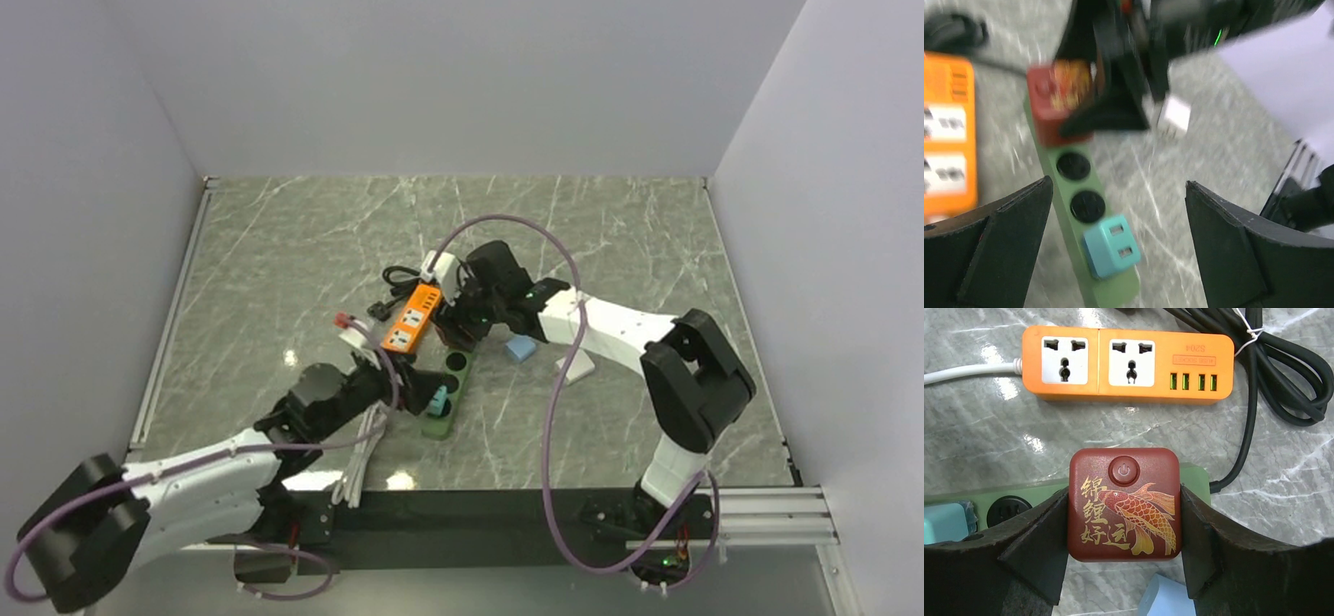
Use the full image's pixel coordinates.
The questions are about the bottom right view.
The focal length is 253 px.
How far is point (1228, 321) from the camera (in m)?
0.20
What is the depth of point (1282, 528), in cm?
23.8
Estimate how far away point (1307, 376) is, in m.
0.22
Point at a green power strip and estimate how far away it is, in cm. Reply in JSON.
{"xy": [1193, 479], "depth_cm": 19.9}
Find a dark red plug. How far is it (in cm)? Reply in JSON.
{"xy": [1124, 503], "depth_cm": 12.3}
